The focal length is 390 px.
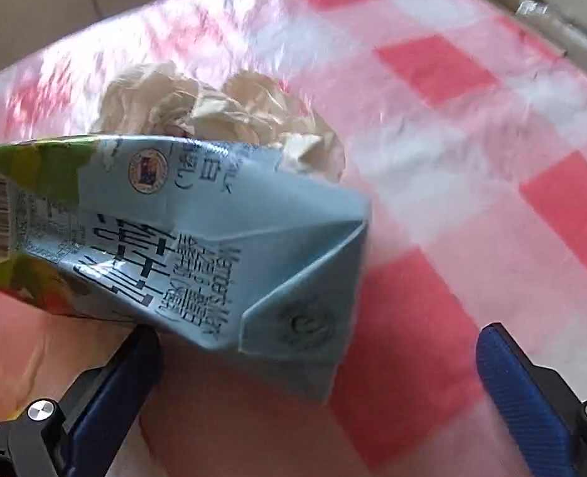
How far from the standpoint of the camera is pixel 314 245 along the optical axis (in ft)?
0.226

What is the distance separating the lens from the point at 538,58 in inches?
7.51

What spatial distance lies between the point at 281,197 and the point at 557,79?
212mm

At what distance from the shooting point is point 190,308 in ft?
0.250

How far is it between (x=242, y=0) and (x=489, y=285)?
0.243 metres

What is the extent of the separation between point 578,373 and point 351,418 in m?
0.079

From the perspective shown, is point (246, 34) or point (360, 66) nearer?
point (360, 66)

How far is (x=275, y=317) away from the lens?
0.230 ft

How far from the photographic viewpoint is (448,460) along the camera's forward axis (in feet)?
0.301

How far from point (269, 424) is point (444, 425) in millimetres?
51

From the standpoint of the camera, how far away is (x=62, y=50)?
227mm

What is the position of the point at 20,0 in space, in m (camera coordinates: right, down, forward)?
(-0.700, -0.576, 0.648)

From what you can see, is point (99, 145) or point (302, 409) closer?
point (99, 145)

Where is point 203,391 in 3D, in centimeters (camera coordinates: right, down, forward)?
(-2.8, 4.6, 10.9)

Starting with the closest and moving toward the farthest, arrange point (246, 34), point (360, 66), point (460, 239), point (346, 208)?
point (346, 208)
point (460, 239)
point (360, 66)
point (246, 34)

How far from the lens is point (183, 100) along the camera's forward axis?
4.78 inches

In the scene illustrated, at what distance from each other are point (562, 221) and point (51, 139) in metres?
0.180

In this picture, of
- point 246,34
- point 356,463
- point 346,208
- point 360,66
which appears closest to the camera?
point 346,208

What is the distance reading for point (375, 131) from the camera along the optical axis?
16.1 cm

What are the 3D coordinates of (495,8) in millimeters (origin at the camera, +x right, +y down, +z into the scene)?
(151, -173, 226)

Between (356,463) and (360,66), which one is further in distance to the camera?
(360,66)

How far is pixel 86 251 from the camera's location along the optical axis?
0.087 meters
